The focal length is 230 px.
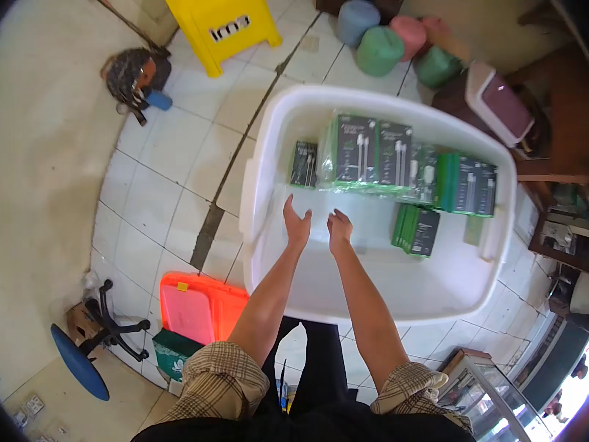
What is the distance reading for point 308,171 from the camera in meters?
0.757

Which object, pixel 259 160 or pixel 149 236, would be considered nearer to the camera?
pixel 259 160

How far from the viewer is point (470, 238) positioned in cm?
57.3

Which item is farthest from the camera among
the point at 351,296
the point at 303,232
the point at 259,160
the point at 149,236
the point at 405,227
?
the point at 149,236

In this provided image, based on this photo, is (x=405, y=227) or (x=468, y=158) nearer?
(x=468, y=158)

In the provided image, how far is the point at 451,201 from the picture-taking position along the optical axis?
50.1 centimetres

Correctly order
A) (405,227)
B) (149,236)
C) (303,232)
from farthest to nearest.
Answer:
(149,236) > (405,227) > (303,232)

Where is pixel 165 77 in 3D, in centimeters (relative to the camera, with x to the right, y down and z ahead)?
(-59.8, -66.0, 75.9)

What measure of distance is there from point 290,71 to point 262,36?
20.0 cm

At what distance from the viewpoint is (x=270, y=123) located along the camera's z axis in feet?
1.396

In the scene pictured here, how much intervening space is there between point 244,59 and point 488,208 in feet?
3.438

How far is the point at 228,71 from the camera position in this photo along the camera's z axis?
77.5 cm

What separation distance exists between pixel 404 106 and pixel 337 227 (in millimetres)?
357

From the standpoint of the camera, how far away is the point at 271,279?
34.9cm

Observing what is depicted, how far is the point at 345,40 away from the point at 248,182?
0.806 m

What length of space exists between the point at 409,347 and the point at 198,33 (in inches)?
66.16

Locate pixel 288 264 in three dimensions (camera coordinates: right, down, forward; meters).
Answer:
(-0.011, 0.077, 0.394)

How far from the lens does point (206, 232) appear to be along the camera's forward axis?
0.879m

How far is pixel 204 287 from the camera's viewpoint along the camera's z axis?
0.898m

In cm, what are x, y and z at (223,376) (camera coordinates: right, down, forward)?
(-7.7, 17.2, 19.8)

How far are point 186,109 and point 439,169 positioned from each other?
3.230 feet

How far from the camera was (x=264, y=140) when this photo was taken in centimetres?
43.0
